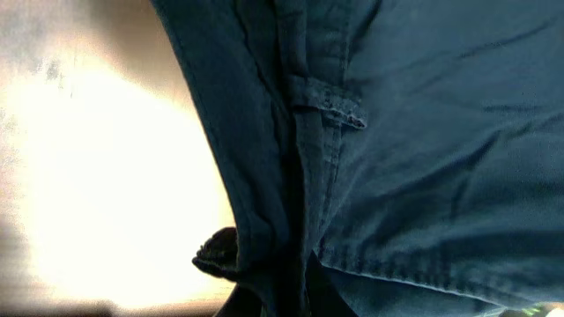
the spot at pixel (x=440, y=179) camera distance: 19 cm
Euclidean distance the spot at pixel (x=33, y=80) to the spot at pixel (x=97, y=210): 7 cm
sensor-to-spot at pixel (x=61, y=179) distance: 14 cm
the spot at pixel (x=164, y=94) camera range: 14 cm
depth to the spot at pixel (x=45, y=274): 16 cm
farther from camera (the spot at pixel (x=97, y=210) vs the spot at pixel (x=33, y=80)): the spot at pixel (x=97, y=210)
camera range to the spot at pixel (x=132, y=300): 19 cm
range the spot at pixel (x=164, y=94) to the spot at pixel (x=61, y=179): 7 cm
